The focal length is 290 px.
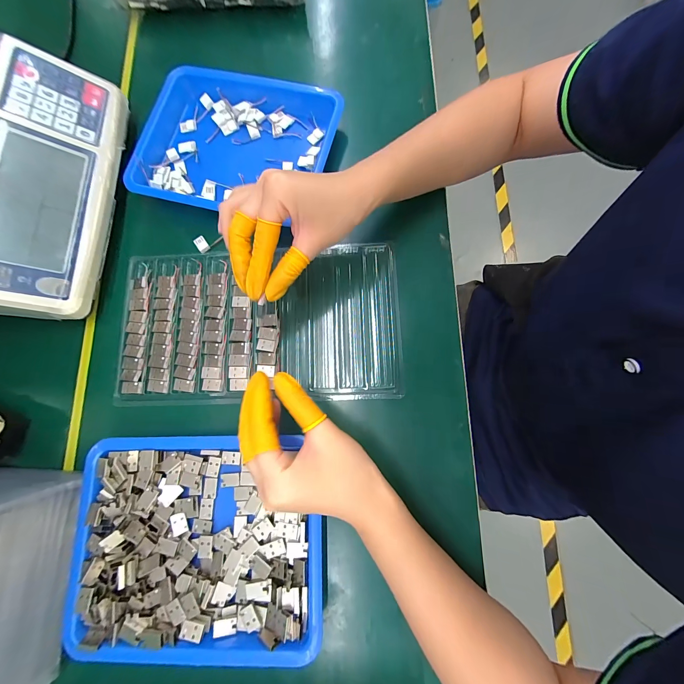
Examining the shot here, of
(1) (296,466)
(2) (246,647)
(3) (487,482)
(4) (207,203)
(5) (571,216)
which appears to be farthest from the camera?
(5) (571,216)

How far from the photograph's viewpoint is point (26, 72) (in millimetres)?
288

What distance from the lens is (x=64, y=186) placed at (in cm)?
29.7

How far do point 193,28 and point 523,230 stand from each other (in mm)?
1373

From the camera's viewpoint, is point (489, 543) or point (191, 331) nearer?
point (191, 331)

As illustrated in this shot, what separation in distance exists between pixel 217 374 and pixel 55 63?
0.36m

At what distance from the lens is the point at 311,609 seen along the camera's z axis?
0.790 ft

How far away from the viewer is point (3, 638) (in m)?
0.32

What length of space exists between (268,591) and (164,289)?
11.92 inches

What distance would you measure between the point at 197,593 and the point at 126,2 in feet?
2.19

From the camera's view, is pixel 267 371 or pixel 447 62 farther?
pixel 447 62

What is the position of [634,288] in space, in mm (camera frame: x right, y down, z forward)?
(199, -36, 199)

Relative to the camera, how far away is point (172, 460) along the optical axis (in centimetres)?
27.1

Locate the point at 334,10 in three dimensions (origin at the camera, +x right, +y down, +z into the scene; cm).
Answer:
(-1.0, -43.2, 38.2)

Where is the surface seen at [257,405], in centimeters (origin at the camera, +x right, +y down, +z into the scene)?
(-6.0, 4.5, 20.9)

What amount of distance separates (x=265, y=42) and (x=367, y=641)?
70.9 centimetres

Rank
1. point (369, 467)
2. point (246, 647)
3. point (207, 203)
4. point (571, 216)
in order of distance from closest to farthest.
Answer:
1. point (369, 467)
2. point (246, 647)
3. point (207, 203)
4. point (571, 216)

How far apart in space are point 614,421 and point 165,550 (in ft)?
1.25

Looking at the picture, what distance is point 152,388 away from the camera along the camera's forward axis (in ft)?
0.96

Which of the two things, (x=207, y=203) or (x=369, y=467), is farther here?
(x=207, y=203)

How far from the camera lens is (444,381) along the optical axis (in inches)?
11.37

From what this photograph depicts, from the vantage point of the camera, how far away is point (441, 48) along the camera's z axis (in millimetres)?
1385

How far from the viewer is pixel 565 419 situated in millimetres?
276
